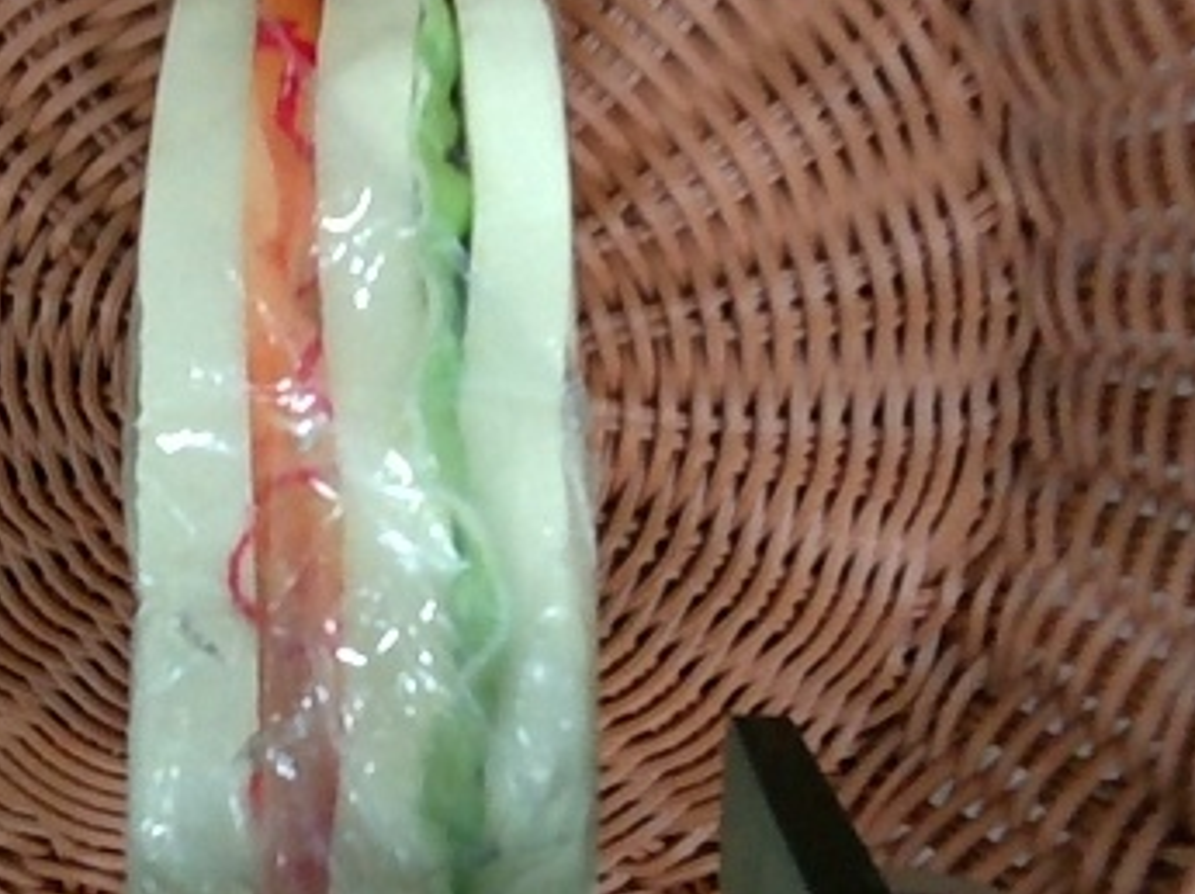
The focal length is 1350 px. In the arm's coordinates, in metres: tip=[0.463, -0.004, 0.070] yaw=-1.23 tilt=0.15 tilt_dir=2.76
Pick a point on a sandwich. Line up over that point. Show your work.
Sandwich: pixel (344, 601)
Going straight down, the gripper lands at: (339, 736)
Error right in the image ≈ 0.005 m
Error up in the image ≈ 0.029 m
Image right, in the arm's axes = (cos(yaw), sin(yaw)) = (cos(-1.23), sin(-1.23)) = (0.334, -0.942)
Image up, in the arm's axes = (-sin(yaw), cos(yaw)) = (0.942, 0.334)
Move = error right · image right + error up · image up = 0.005 · (0.334, -0.942) + 0.029 · (0.942, 0.334) = (0.029, 0.005) m
Goal = tip + move = (0.463, -0.004) + (0.029, 0.005) = (0.492, 0.001) m
Length of the move = √(0.029² + 0.005²) = 0.029 m
Lined up to begin with (within 0.02 m)? 0.029 ≥ 0.02, so no
